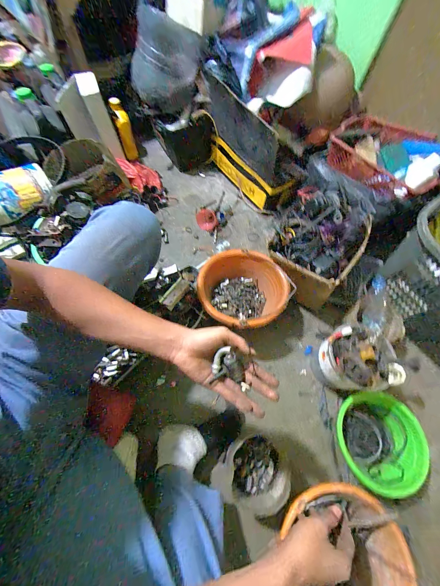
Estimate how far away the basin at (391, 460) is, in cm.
67.5
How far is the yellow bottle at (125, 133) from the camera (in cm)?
108.5
